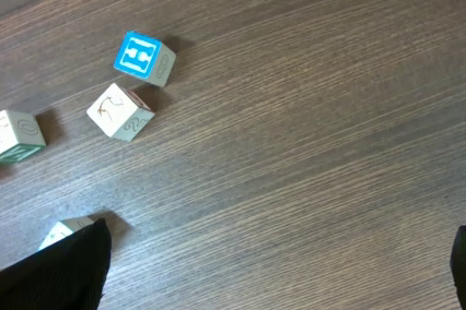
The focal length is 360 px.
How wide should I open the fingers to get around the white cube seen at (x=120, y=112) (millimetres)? 37
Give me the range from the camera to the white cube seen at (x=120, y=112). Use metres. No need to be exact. 0.26
